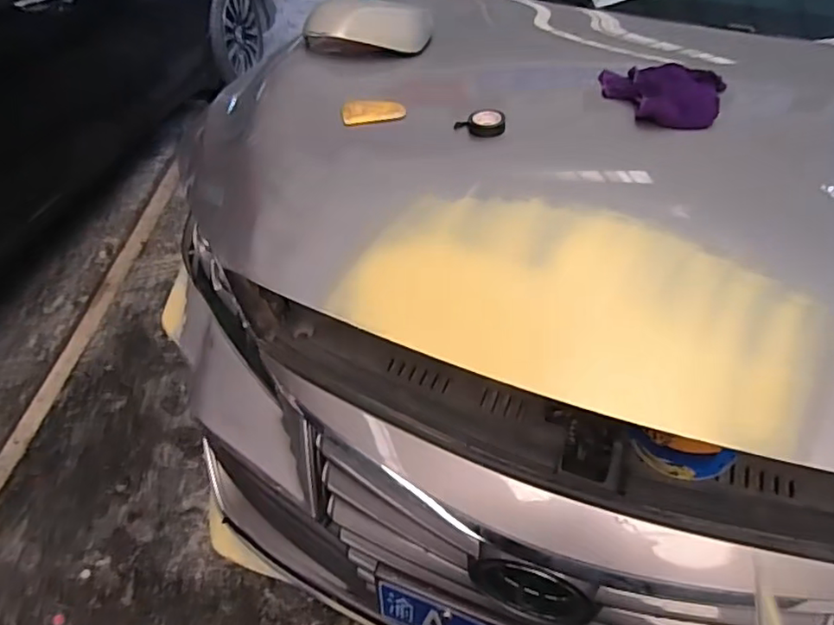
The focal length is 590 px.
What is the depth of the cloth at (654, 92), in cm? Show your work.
Edges: (597, 77), (720, 102)
Actual span ≈ 20.1 cm
Span in pixels = √((720 − 597)² + (102 − 77)²) = 126 px
Depth = focal length × actual span / span in pixels = 590 × 20.1 / 126 = 94.1 cm
